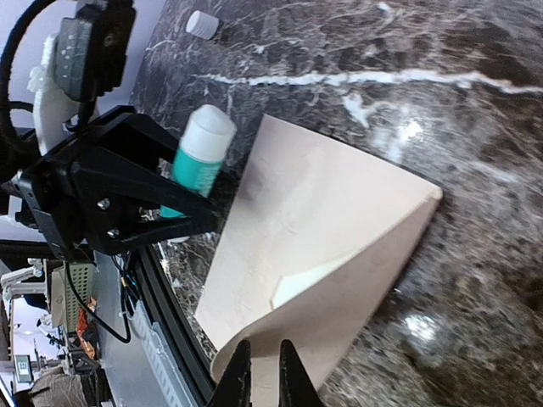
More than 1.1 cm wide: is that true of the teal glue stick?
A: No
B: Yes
B
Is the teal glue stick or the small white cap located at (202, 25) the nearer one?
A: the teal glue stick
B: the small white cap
A
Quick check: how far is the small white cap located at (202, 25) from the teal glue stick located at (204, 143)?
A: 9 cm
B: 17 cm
B
